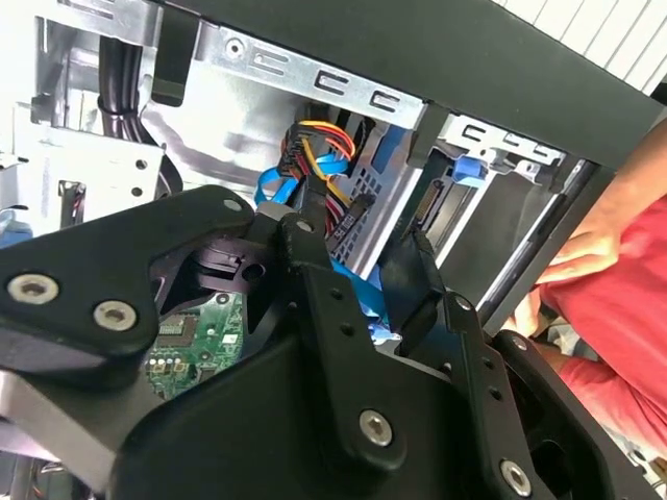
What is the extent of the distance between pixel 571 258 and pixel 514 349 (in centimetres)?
40.5

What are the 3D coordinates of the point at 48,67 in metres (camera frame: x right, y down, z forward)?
(-0.082, -0.053, 0.119)

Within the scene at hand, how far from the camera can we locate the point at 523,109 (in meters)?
0.168

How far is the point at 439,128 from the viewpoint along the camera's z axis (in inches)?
6.41

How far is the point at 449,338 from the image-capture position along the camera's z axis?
0.103m

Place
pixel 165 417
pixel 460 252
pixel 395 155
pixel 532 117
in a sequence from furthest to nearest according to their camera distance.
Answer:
pixel 460 252 > pixel 395 155 > pixel 532 117 > pixel 165 417

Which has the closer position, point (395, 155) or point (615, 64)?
point (395, 155)

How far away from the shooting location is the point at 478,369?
0.090 meters

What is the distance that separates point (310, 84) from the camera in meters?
0.133

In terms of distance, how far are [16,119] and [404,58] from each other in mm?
119

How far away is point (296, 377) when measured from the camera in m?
0.074

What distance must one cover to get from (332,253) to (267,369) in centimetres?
18.9

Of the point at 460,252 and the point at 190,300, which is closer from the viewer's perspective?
the point at 190,300

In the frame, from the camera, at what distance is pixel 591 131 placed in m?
0.191

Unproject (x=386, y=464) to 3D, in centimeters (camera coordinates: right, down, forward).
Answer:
(0.8, 3.1, 5.8)

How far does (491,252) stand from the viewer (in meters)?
0.258

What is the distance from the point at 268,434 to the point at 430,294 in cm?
7.7

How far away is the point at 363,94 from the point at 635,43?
0.419 m

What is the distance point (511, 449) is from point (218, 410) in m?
0.050

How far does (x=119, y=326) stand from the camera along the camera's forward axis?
2.44 inches

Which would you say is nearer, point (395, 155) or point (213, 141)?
point (395, 155)

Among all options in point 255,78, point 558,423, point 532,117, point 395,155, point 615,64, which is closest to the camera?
point 558,423

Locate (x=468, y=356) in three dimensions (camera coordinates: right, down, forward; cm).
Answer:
(3.1, 2.4, 9.3)
